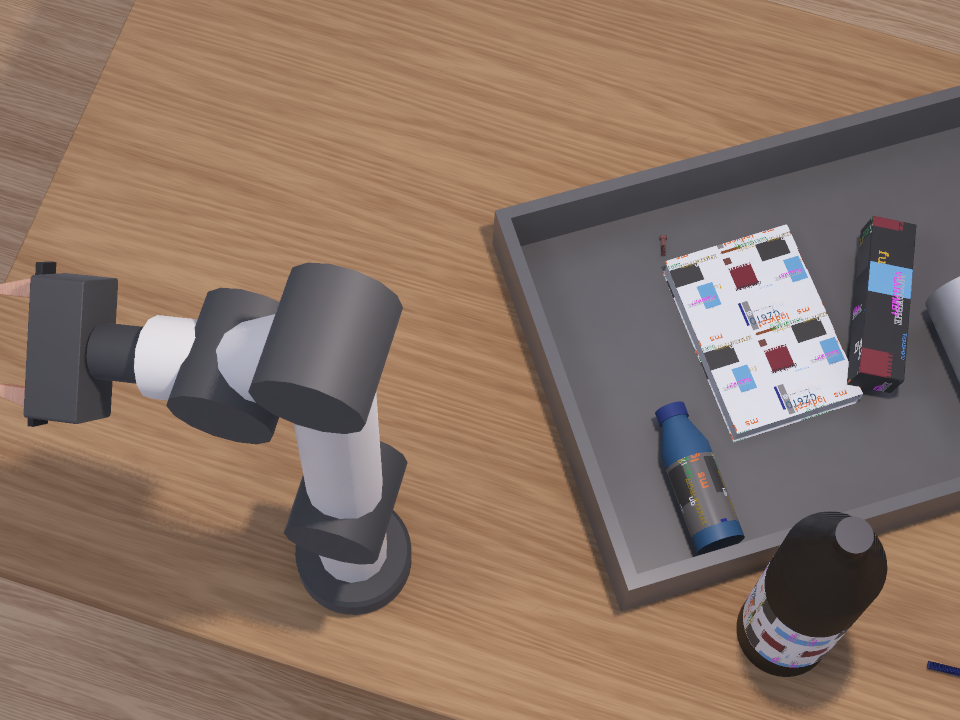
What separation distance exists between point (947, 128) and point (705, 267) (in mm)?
318

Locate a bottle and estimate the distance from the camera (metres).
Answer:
(697,482), 1.714 metres

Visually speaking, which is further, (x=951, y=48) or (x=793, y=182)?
(x=951, y=48)

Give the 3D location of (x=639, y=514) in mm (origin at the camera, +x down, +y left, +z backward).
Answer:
(148, -153, -1750)

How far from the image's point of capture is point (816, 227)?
1871 mm

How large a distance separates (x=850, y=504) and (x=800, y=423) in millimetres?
93

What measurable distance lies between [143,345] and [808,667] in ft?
2.301

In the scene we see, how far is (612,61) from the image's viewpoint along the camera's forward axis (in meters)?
1.942

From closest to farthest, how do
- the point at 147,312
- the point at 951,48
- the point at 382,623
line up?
1. the point at 382,623
2. the point at 147,312
3. the point at 951,48

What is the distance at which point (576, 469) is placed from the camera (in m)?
1.739

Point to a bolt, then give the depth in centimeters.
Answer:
[943,668], 169.4 centimeters

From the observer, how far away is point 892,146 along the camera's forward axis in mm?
1909

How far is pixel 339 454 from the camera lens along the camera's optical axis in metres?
1.354

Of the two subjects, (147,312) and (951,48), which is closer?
(147,312)

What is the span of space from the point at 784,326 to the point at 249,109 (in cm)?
59.8

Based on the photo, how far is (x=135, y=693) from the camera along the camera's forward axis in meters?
2.365

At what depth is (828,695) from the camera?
169.1cm

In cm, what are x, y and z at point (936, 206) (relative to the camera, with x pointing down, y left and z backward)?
(-15.8, -47.1, -188.4)

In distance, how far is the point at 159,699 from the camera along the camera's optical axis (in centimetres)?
236.3
